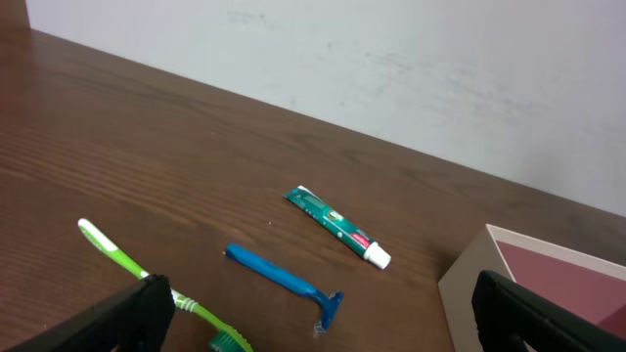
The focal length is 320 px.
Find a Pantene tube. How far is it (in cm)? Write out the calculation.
Position in the image: (303, 198)
Edge pixels: (293, 190), (387, 264)
Apparent size = sqrt((387 - 293)**2 + (264 - 190)**2) = 120 px
Actual size ~ 14.1 cm
Distance = focal length * actual size / apparent size = 320 * 14.1 / 120 = 37.6 cm
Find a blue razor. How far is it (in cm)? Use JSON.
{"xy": [291, 283], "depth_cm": 27.9}
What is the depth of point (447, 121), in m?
0.59
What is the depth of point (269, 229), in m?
0.34
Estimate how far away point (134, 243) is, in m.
0.28
